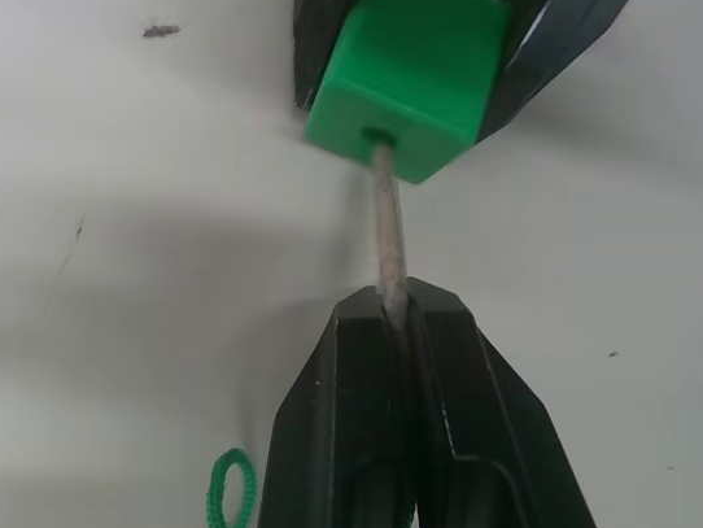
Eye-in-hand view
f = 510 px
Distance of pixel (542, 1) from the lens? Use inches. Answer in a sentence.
Looking through the camera, pixel (542, 1) is about 3.2 inches away.
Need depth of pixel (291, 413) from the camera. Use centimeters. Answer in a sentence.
In camera coordinates, pixel (291, 413) has a depth of 6.6 centimeters.
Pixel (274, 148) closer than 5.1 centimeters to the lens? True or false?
false
